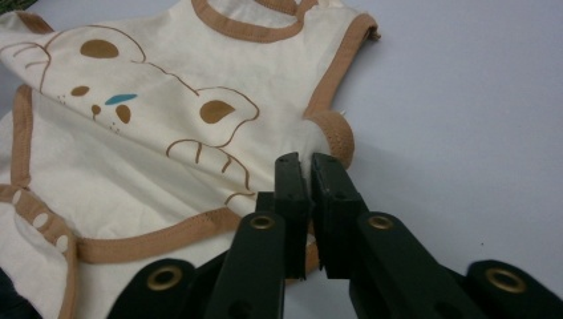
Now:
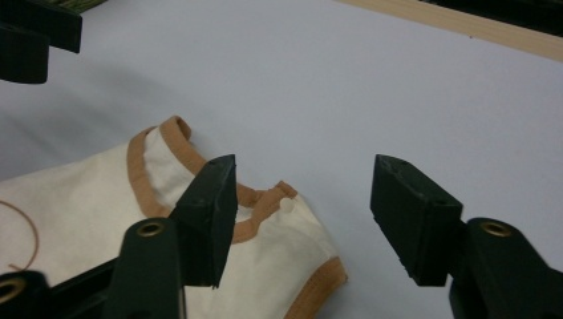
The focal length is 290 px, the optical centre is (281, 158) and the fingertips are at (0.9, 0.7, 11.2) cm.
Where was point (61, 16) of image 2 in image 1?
out of view
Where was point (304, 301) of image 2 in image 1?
[347, 45]
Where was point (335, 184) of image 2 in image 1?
out of view
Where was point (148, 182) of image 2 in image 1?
[211, 9]
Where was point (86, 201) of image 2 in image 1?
[169, 34]
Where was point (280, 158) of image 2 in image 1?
out of view
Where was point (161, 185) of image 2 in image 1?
[222, 10]
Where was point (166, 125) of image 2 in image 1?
out of view
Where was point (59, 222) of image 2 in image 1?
[154, 46]
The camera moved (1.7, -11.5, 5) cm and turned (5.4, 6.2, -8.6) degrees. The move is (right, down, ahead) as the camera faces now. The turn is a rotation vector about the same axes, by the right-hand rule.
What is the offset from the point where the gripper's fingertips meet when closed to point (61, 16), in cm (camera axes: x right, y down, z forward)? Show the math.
Match in image 1: out of view, so can't triangulate
Depth by eye ≈ 16.2 cm
Right of the camera = (x - centre x) * depth / focal length = (61 - 281) * 16.2 / 290 = -12.3 cm
Down from the camera = (y - centre y) * depth / focal length = (16 - 158) * 16.2 / 290 = -7.9 cm
Offset = (right, down, depth) - fingertips = (-12.3, -7.9, 16.2) - (0.9, 0.7, 11.2) = (-13.2, -8.6, 5.0) cm
Is that point where the fingertips would close? no
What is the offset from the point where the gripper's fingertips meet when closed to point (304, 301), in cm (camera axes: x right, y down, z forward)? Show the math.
Match in image 1: (347, 45)
Lens distortion: small
Corrected for the turn = (347, 45) rotated by (-5.4, -6.2, 8.6) degrees = (327, 86)
Shift in y = 86 - 301 = -215 px
Pixels from centre = 86 - 158 = -72 px
Depth = (focal length * move down - pixels from centre * move ahead) / shift = (290 * (-11.5) - (-72) * 5) / (-215) = (-3335 - (-360)) / (-215) = -2975 / (-215) = 13.8 cm
Right of the camera = (x - centre x) * depth / focal length = (304 - 281) * 13.8 / 290 = 1.1 cm
Down from the camera = (y - centre y) * depth / focal length = (301 - 158) * 13.8 / 290 = 6.8 cm
Offset = (right, down, depth) - fingertips = (1.1, 6.8, 13.8) - (0.9, 0.7, 11.2) = (0.2, 6.1, 2.6) cm
Is that point where the fingertips would close? no
